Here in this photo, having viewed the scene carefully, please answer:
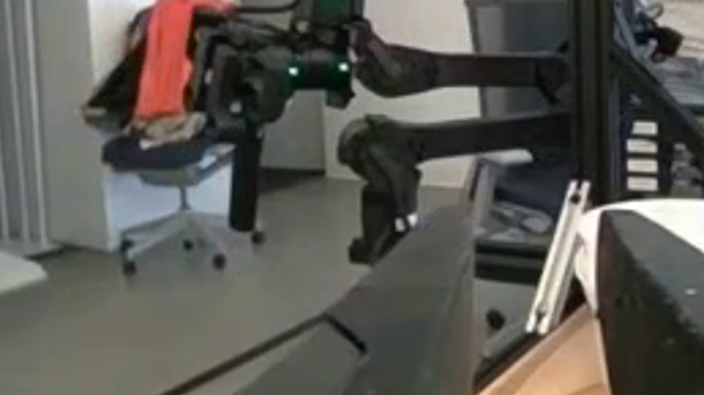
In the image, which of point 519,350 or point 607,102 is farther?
point 607,102

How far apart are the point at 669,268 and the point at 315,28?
0.839 m

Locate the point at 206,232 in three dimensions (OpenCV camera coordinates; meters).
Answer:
(-0.751, 0.176, 4.898)

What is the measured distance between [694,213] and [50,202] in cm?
464.6

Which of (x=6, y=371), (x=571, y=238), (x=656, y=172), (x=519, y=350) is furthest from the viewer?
(x=6, y=371)

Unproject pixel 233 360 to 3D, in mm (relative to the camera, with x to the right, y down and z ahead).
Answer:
(-396, 559, 3239)

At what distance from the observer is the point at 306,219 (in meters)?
5.137

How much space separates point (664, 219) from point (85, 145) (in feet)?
14.529

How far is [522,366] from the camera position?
2.191ft

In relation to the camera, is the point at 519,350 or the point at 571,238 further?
the point at 571,238

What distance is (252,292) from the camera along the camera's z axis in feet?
13.082

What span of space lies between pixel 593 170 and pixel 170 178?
4324 mm

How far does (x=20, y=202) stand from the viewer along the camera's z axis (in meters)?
4.974

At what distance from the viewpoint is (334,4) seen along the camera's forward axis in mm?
903

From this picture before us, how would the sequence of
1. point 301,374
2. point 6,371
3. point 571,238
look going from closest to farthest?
point 301,374
point 571,238
point 6,371

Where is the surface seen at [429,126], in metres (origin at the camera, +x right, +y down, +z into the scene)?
(0.083, -0.075, 0.931)

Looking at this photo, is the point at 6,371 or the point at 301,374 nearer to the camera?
the point at 301,374

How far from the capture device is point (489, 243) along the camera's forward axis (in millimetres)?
925

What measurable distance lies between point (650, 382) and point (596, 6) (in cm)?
73.4

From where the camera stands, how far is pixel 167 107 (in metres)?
4.772

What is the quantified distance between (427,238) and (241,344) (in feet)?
10.998

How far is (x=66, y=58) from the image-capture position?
4.691 metres

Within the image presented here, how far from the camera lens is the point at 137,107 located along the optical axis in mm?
4790
